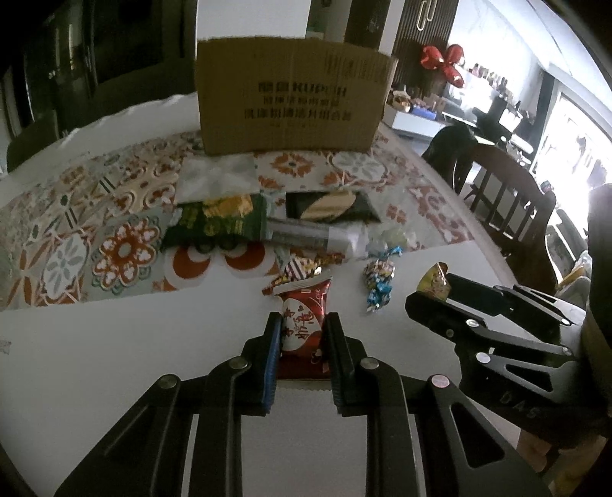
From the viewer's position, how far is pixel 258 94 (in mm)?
206

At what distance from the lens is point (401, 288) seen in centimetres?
18.1

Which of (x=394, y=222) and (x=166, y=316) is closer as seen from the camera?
(x=166, y=316)

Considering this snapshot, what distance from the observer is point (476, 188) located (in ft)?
4.880

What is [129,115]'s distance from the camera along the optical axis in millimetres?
370

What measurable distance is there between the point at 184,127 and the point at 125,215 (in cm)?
21.8

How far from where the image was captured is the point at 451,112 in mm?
2044

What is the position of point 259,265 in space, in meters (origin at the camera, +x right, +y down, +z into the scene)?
(-0.033, 0.004, 0.177)

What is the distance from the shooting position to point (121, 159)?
0.250 metres

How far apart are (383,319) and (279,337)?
3.70 inches

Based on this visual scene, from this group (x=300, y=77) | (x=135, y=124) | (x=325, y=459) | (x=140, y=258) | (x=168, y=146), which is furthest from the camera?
(x=135, y=124)

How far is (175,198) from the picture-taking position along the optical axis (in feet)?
0.689

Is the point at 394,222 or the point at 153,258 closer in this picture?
the point at 153,258

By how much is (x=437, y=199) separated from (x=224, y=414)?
32.1cm

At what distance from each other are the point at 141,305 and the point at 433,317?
0.195m

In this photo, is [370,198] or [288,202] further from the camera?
[370,198]

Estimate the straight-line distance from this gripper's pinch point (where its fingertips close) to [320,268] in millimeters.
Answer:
48

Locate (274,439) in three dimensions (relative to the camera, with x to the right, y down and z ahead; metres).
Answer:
(-0.017, 0.106, 0.108)

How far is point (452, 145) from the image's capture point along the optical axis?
1.192 ft

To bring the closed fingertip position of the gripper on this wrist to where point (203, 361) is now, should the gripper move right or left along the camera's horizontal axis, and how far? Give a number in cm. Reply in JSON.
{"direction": "left", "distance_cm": 6.3}

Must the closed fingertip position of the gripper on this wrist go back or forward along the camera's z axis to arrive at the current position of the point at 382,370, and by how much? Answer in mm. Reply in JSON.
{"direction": "back", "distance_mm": 58}

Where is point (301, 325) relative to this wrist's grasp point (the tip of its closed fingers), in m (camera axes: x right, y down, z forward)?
(-0.001, -0.004, -0.023)

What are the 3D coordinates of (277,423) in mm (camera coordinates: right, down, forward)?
(-15, 97, 114)

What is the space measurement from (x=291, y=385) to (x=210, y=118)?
10.47 inches

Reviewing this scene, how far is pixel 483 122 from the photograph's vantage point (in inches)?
84.56

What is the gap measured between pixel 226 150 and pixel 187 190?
78 millimetres

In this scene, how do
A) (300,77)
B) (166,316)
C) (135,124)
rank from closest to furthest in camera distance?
(166,316) → (300,77) → (135,124)
